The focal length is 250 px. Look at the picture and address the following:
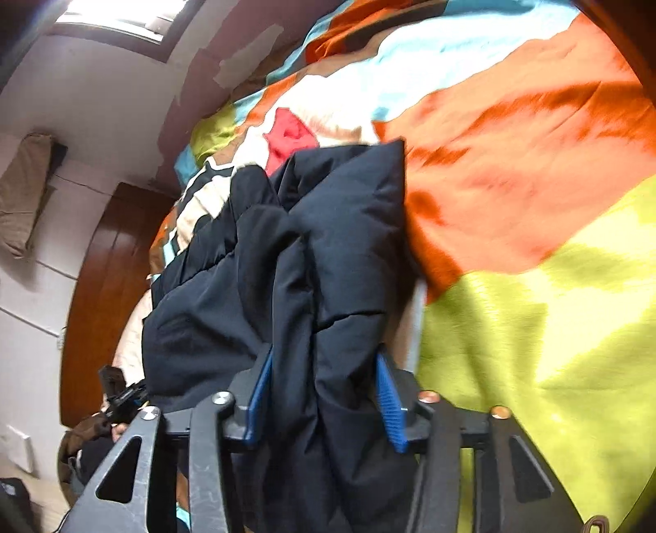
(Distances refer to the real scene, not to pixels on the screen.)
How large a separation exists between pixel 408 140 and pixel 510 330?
0.177 metres

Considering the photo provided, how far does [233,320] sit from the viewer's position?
0.157 m

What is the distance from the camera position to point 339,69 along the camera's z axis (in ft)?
0.984

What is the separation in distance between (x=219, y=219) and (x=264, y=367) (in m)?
0.137

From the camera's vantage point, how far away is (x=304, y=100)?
0.329m

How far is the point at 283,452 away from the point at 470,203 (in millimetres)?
173

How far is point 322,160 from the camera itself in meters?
0.175

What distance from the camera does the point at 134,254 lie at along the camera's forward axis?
1.111 metres

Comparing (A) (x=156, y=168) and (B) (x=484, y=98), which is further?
(A) (x=156, y=168)

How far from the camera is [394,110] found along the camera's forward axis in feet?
0.670

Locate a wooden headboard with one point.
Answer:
(103, 287)

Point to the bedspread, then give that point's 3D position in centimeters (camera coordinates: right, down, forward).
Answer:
[533, 205], at (11.6, -4.4, 9.8)

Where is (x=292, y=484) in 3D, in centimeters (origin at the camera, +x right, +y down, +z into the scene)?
(-1.5, 9.3, 9.0)

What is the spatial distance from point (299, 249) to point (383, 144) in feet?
0.315

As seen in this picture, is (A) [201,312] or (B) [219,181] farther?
(B) [219,181]

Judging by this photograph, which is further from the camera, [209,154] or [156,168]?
[156,168]

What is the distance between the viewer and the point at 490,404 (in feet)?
0.286

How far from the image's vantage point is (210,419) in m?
0.064

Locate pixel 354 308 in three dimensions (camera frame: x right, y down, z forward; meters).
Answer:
(0.014, 0.010, 0.114)
